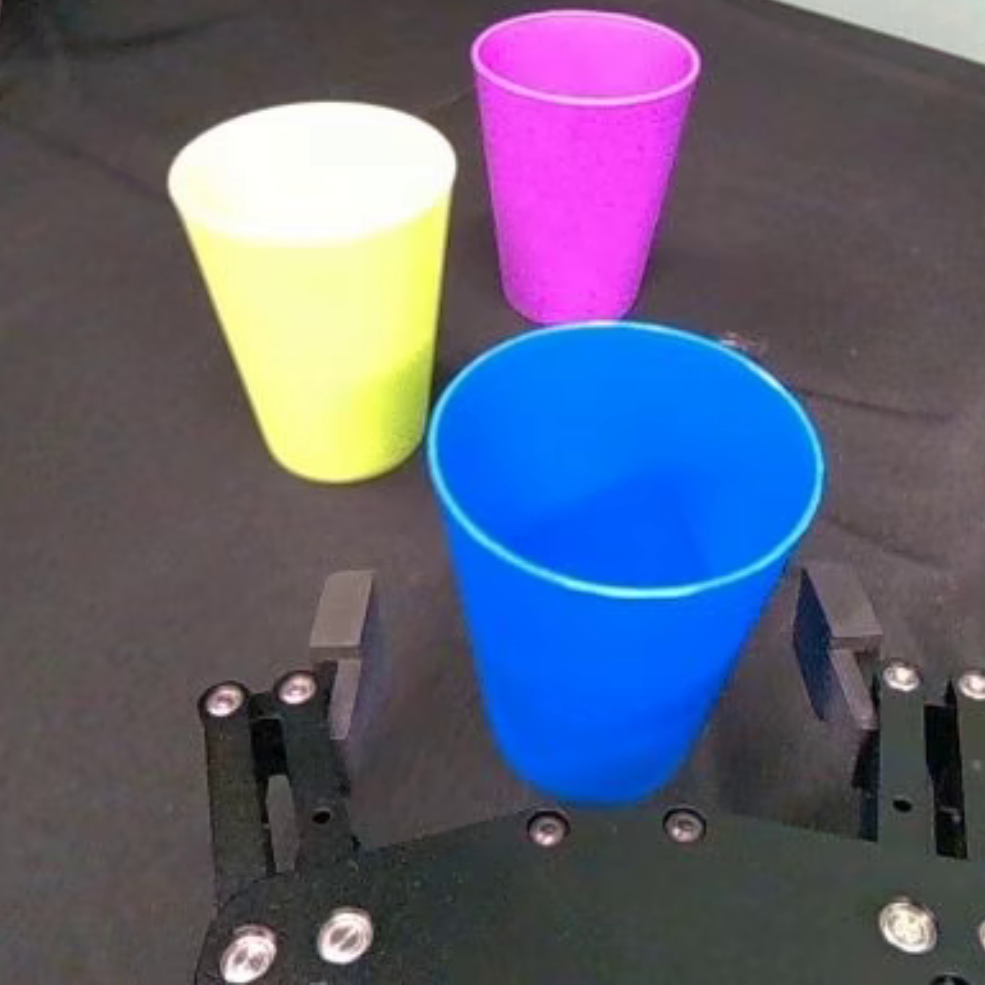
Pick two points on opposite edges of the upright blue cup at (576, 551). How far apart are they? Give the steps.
True size ≈ 8.4 cm
Edge pixels: (489, 716), (694, 332)
Size in the image = sqrt((694 - 489)^2 + (716 - 332)^2) = 435 px
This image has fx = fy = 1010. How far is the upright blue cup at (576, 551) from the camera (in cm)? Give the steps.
Depth = focal length * true size / size in the image = 1010 * 8.4 / 435 = 19.5 cm
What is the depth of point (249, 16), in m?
0.506
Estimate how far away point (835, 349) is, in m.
0.316
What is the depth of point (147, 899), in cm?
18.5
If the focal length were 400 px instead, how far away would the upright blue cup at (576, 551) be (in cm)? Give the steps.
Depth = focal length * true size / size in the image = 400 * 8.4 / 435 = 7.7 cm
